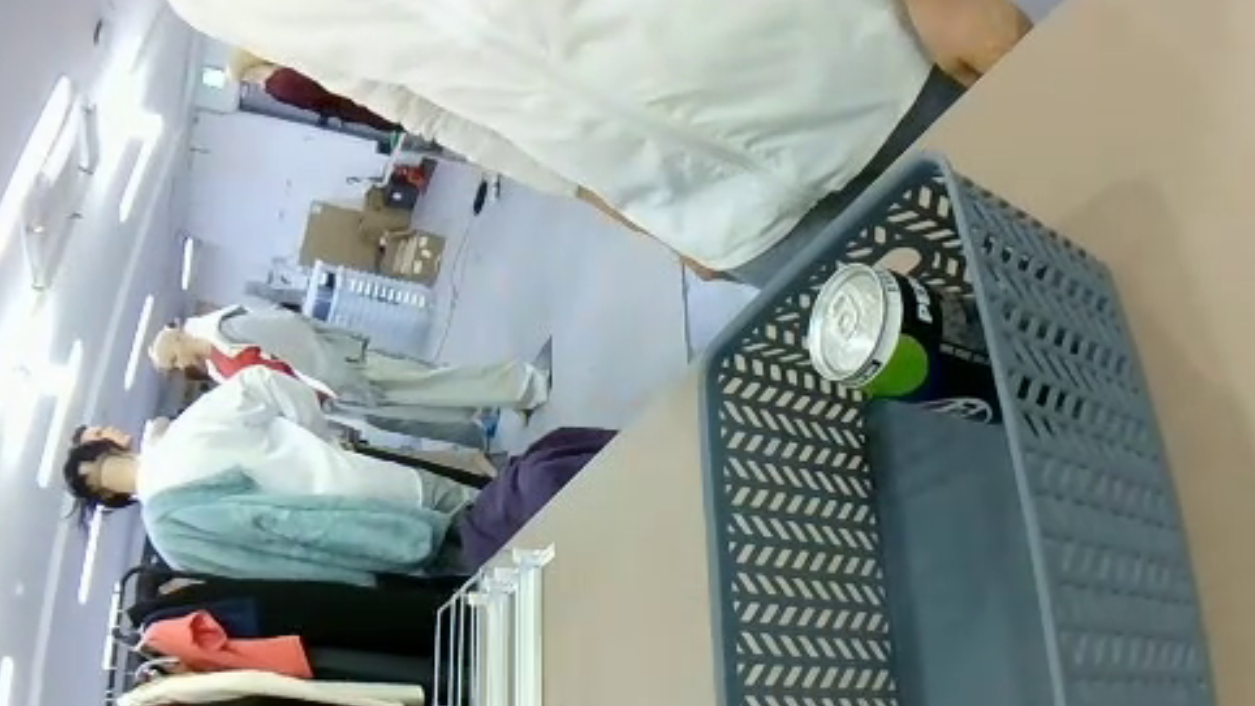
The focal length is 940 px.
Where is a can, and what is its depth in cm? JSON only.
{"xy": [889, 337], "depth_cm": 43.4}
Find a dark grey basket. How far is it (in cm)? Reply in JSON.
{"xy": [959, 600], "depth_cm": 50.2}
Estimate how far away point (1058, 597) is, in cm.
31.6
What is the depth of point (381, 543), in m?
2.383
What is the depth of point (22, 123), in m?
3.479
